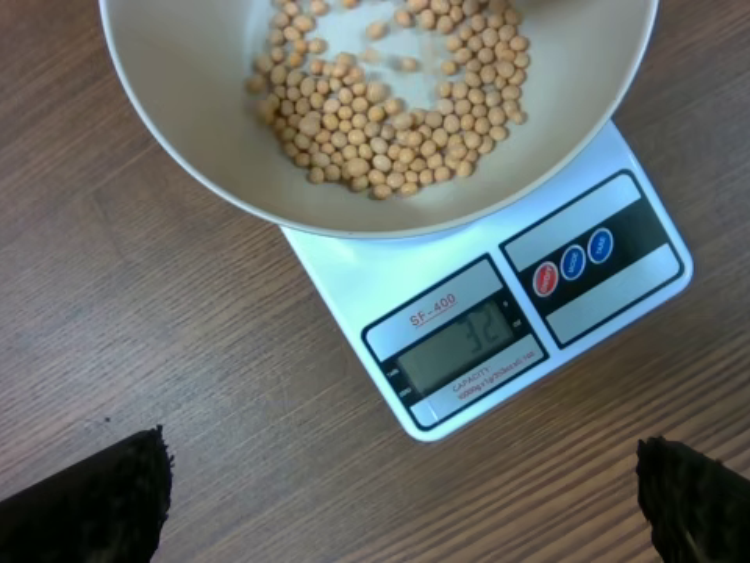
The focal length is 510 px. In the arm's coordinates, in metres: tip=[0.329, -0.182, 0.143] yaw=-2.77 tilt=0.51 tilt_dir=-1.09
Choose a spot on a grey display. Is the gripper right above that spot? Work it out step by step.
Grey display: pixel (475, 335)
Where the gripper would land: (430, 372)
Gap right in the image ≈ 0.020 m
Gap up in the image ≈ 0.017 m
Image right, in the arm's axes = (cos(yaw), sin(yaw)) = (cos(-2.77), sin(-2.77)) = (-0.932, -0.363)
Image up, in the arm's axes = (-sin(yaw), cos(yaw)) = (0.363, -0.932)
Move = gap right × image right + gap up × image up = 0.020 × (-0.932, -0.363) + 0.017 × (0.363, -0.932) = (-0.012, -0.023) m
Target = tip + move = (0.329, -0.182) + (-0.012, -0.023) = (0.317, -0.205) m
Distance to move = √((-0.012)² + (-0.023)²) = 0.026 m
Lined up (within 0.02 m)? 0.026 ≥ 0.02, so no
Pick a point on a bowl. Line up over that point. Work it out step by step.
Bowl: pixel (185, 44)
Where the gripper would land: (430, 372)
Gap right in the image ≈ -0.087 m
Gap up in the image ≈ 0.122 m
Image right, in the arm's axes = (cos(yaw), sin(yaw)) = (cos(-2.77), sin(-2.77)) = (-0.932, -0.363)
Image up, in the arm's axes = (-sin(yaw), cos(yaw)) = (0.363, -0.932)
Move = gap right × image right + gap up × image up = -0.087 × (-0.932, -0.363) + 0.122 × (0.363, -0.932) = (0.125, -0.082) m
Target = tip + move = (0.329, -0.182) + (0.125, -0.082) = (0.454, -0.264) m
Distance to move = √(0.125² + (-0.082)²) = 0.149 m
Lined up to begin with (within 0.02 m)? 0.149 ≥ 0.02, so no
